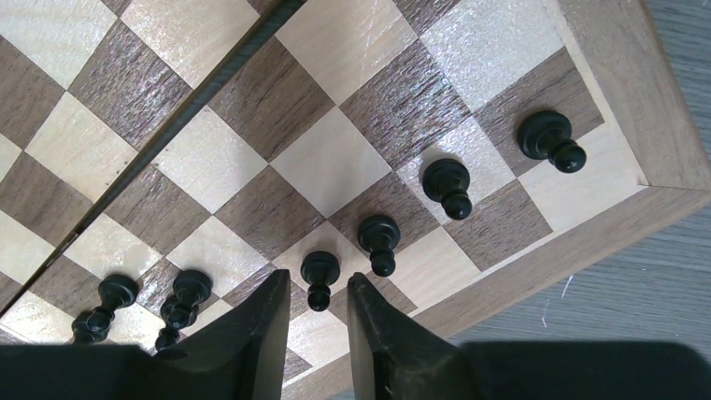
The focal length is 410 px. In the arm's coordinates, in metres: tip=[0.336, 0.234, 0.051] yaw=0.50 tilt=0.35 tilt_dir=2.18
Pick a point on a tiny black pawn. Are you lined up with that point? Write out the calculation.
Tiny black pawn: at (379, 231)
Spot straight below the gripper: (315, 278)
Offset right in the picture ≈ 0.024 m
Offset up in the picture ≈ 0.017 m
Picture right, in the arm's axes = (cos(yaw), sin(yaw)) = (cos(0.50), sin(0.50)) = (0.878, 0.479)
Picture up, in the arm's axes = (-sin(yaw), cos(yaw)) = (-0.479, 0.878)
Move = offset right × picture right + offset up × picture up = 0.024 × (0.878, 0.479) + 0.017 × (-0.479, 0.878) = (0.013, 0.026) m
New position = tip + move = (0.336, 0.234) + (0.013, 0.026) = (0.349, 0.260) m
Distance to move = √(0.013² + 0.026²) = 0.029 m
Lined up (within 0.02 m)? 0.029 ≥ 0.02, so no
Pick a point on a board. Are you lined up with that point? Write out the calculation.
Board: at (391, 84)
Spot straight below the gripper: (315, 278)
Offset right in the picture ≈ 0.024 m
Offset up in the picture ≈ 0.067 m
Picture right, in the arm's axes = (cos(yaw), sin(yaw)) = (cos(0.50), sin(0.50)) = (0.878, 0.479)
Picture up, in the arm's axes = (-sin(yaw), cos(yaw)) = (-0.479, 0.878)
Move = offset right × picture right + offset up × picture up = 0.024 × (0.878, 0.479) + 0.067 × (-0.479, 0.878) = (-0.011, 0.070) m
New position = tip + move = (0.336, 0.234) + (-0.011, 0.070) = (0.325, 0.304) m
Distance to move = √((-0.011)² + 0.070²) = 0.071 m
Lined up (within 0.02 m)? 0.071 ≥ 0.02, so no
